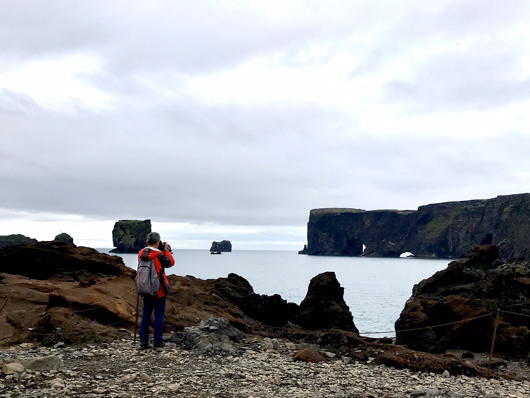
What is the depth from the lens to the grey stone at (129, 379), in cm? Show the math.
Edges: (121, 379), (137, 377)
Real size across the view ≈ 27.0 cm
Size in the image = sqrt((137 - 121)^2 + (379 - 377)^2) = 16 px
Focal length ≈ 430 px
Depth = focal length * real size / size in the image = 430 * 27.0 / 16 = 725.6 cm
